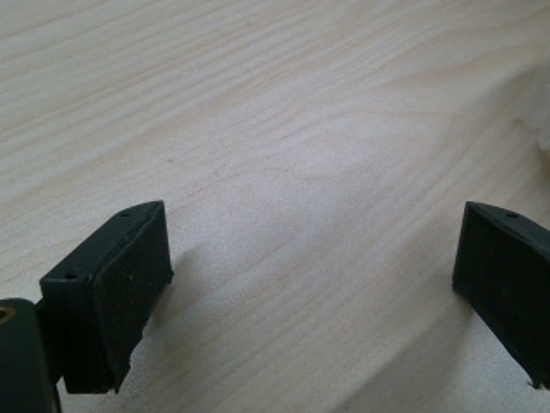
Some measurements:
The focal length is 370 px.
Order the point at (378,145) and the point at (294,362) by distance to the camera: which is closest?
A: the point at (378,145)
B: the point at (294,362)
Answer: B
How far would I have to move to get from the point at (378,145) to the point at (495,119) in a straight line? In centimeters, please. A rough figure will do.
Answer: 4 cm
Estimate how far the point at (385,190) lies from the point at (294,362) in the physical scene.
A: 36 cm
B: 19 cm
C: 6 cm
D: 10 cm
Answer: C
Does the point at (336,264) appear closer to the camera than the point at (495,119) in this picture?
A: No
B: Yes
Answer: B
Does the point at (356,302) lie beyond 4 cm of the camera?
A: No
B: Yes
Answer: B
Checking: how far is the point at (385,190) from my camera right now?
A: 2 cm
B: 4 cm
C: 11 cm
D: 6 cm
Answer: C
